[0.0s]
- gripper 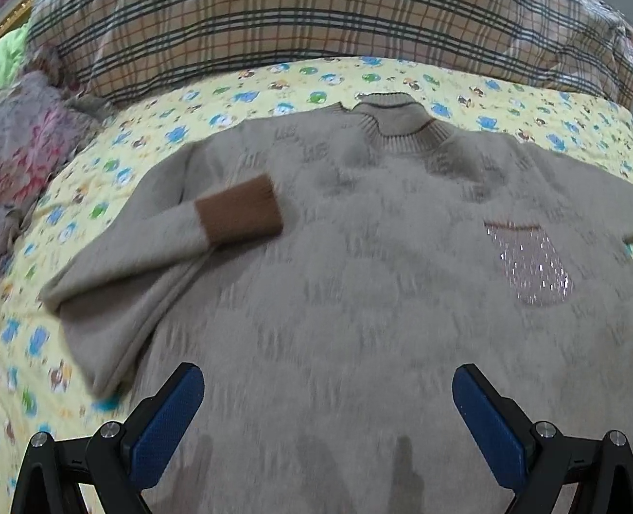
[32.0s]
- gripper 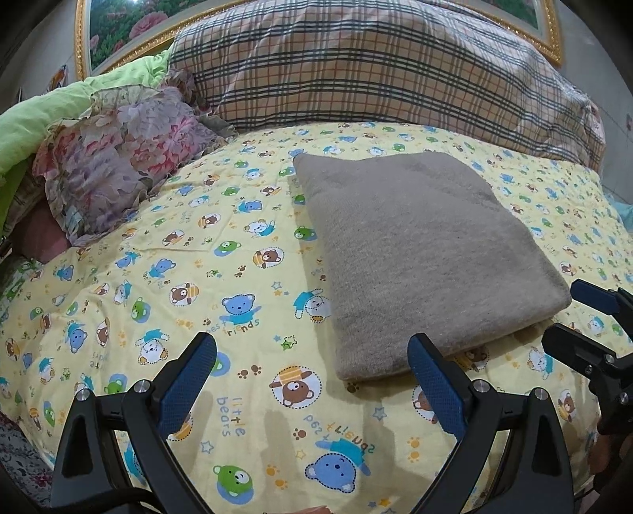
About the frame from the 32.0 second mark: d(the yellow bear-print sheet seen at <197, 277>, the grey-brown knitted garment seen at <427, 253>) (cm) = 20.5
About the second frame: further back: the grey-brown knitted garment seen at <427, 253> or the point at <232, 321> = point at <232, 321>
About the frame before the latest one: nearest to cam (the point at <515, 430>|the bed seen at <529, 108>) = point at <515, 430>
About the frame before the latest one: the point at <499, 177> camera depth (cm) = 27.6
